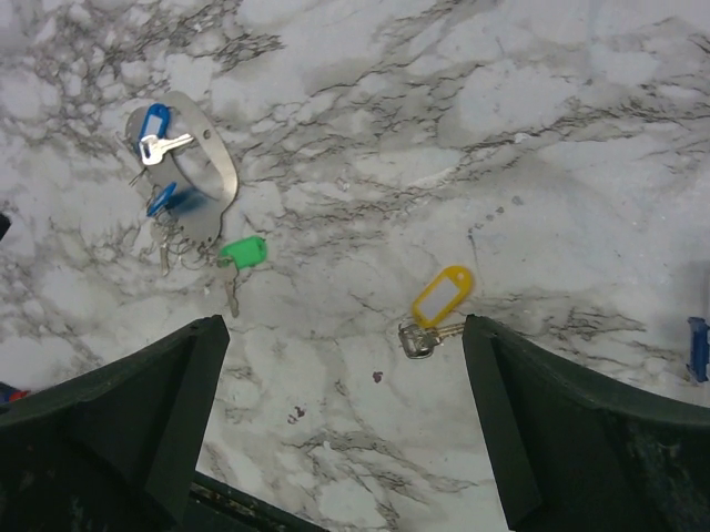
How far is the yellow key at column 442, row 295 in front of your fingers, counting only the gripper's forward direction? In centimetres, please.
The yellow key at column 442, row 295 lies ahead of the gripper tips, along the gripper axis, by 9.0 centimetres.
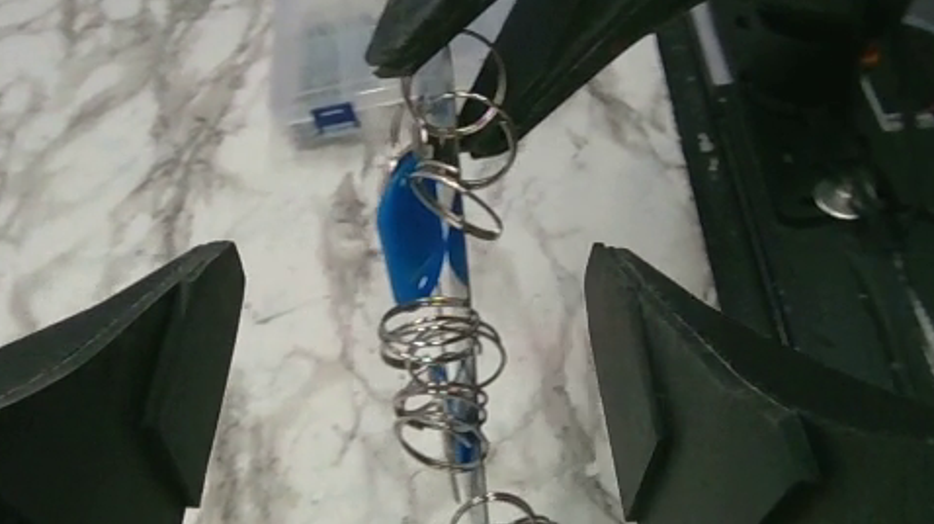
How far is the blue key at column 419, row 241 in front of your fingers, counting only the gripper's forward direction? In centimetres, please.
The blue key at column 419, row 241 lies ahead of the gripper tips, along the gripper axis, by 1.6 centimetres.
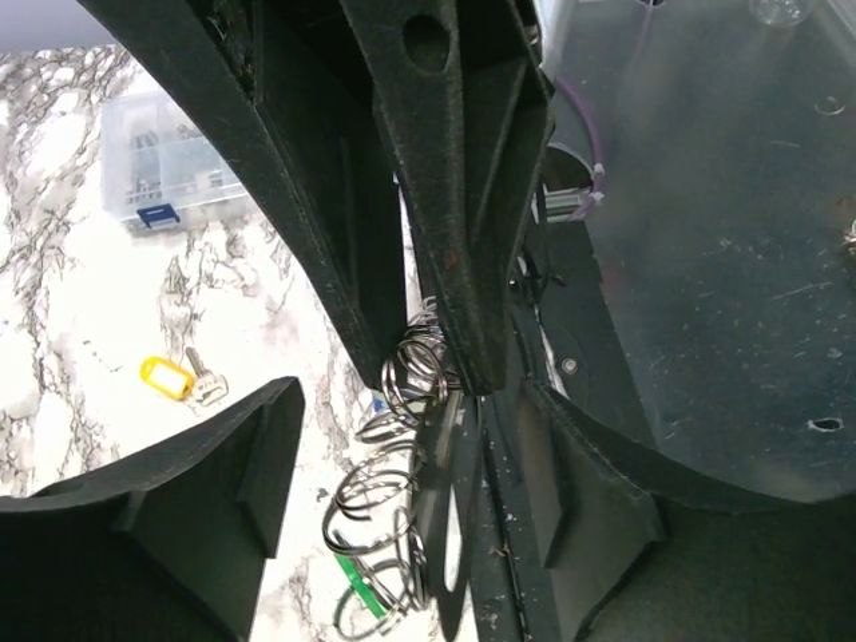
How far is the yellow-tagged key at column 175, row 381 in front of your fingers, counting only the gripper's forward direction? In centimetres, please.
The yellow-tagged key at column 175, row 381 lies ahead of the gripper tips, along the gripper axis, by 14.4 centimetres.
